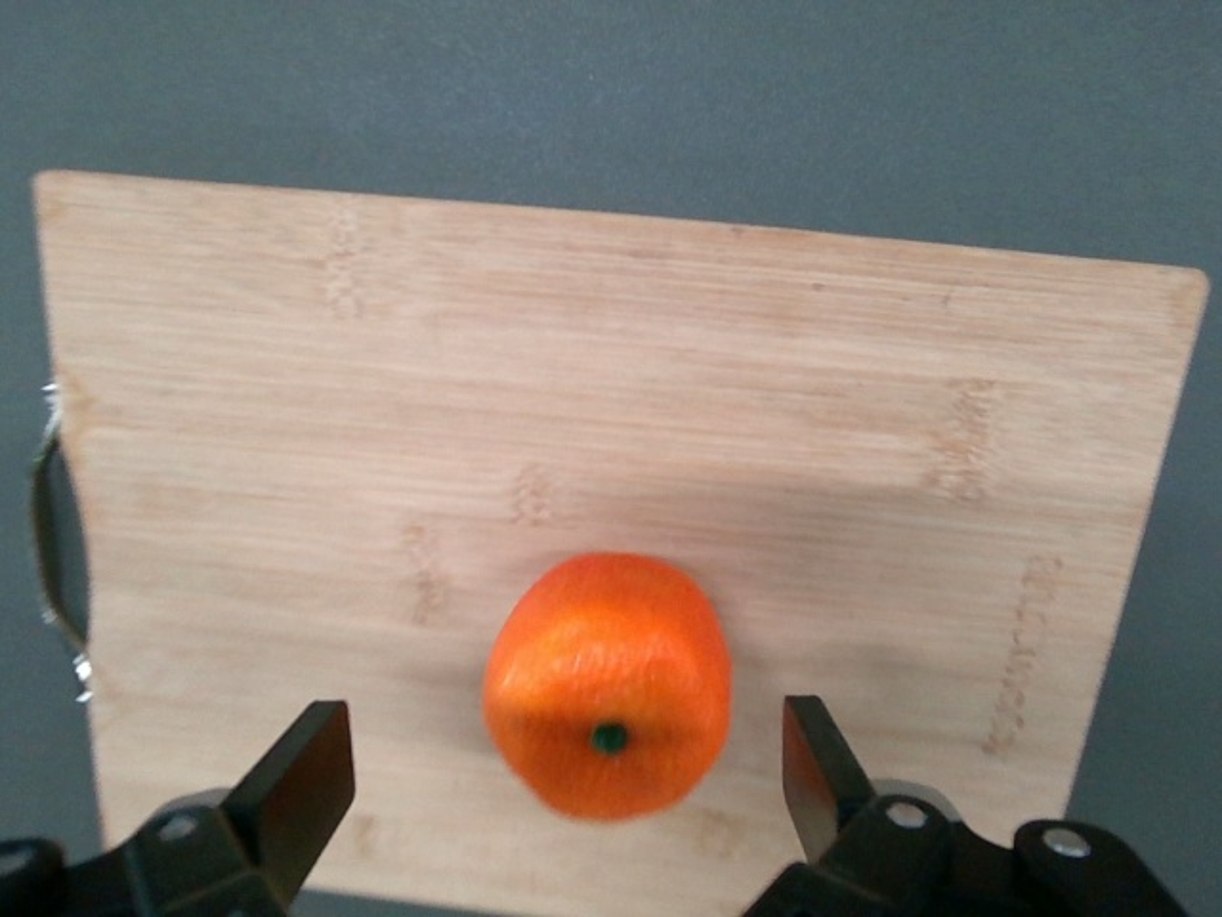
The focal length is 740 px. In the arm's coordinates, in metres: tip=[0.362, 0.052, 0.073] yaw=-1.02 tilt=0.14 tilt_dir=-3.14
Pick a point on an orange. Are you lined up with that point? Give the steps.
Orange: pixel (608, 663)
Going straight down, the gripper lands at: (579, 708)
Offset right in the image ≈ 0.006 m
Offset up in the image ≈ 0.010 m
Image right, in the arm's axes = (cos(yaw), sin(yaw)) = (cos(-1.02), sin(-1.02)) = (0.523, -0.852)
Image up, in the arm's axes = (-sin(yaw), cos(yaw)) = (0.852, 0.523)
Move = offset right × image right + offset up × image up = 0.006 × (0.523, -0.852) + 0.010 × (0.852, 0.523) = (0.012, 0.000) m
Target = tip + move = (0.362, 0.052) + (0.012, 0.000) = (0.374, 0.052) m
Length of the move = √(0.012² + 0.000²) = 0.012 m
Lined up (within 0.02 m)? 0.012 < 0.02, so yes
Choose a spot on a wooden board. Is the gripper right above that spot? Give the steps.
Wooden board: pixel (354, 411)
Going straight down, the gripper lands at: (579, 708)
Offset right in the image ≈ -0.072 m
Offset up in the image ≈ 0.066 m
Image right, in the arm's axes = (cos(yaw), sin(yaw)) = (cos(-1.02), sin(-1.02)) = (0.523, -0.852)
Image up, in the arm's axes = (-sin(yaw), cos(yaw)) = (0.852, 0.523)
Move = offset right × image right + offset up × image up = -0.072 × (0.523, -0.852) + 0.066 × (0.852, 0.523) = (0.019, 0.096) m
Target = tip + move = (0.362, 0.052) + (0.019, 0.096) = (0.381, 0.148) m
Length of the move = √(0.019² + 0.096²) = 0.098 m
Lined up (within 0.02 m)? 0.098 ≥ 0.02, so no
